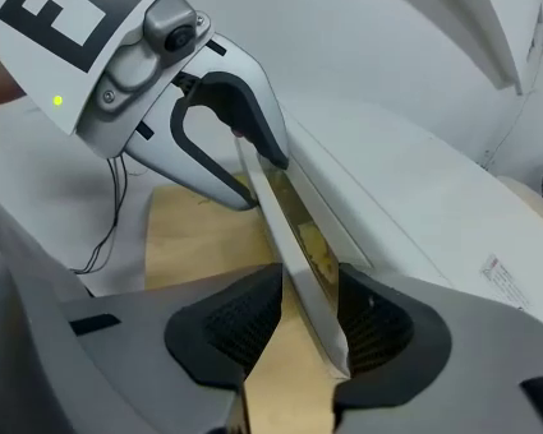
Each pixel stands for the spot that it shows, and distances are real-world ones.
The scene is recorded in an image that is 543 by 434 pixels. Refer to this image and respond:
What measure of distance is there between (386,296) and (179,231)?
1.417 ft

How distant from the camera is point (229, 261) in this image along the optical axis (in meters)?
0.389

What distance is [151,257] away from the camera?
0.381 metres

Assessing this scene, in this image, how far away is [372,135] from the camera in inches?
6.75

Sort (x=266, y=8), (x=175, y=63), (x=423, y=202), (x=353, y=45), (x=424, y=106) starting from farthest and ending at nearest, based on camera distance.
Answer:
(x=424, y=106) → (x=353, y=45) → (x=266, y=8) → (x=423, y=202) → (x=175, y=63)

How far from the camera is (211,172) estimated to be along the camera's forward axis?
0.402 ft

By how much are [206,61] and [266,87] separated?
0.151 feet

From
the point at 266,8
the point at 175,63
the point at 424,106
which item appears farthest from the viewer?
the point at 424,106

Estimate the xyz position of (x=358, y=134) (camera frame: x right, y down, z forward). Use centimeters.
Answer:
(8.8, -8.2, 17.0)

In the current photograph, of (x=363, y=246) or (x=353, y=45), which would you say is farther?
(x=353, y=45)

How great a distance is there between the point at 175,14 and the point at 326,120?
0.567 feet

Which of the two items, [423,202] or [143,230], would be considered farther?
[143,230]

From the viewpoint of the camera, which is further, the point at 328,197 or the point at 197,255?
the point at 197,255

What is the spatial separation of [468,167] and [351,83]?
445 millimetres

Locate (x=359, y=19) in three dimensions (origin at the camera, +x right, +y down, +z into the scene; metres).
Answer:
(0.211, -0.495, 0.292)

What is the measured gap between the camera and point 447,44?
0.372m

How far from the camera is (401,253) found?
0.103 m

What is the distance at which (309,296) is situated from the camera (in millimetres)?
113

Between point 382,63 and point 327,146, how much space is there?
55.7cm

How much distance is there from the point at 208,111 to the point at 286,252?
409 mm

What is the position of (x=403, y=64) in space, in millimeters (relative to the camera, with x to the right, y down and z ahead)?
(438, -501, 420)

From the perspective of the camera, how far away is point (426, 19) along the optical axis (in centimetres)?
29.3

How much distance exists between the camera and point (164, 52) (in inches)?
2.85
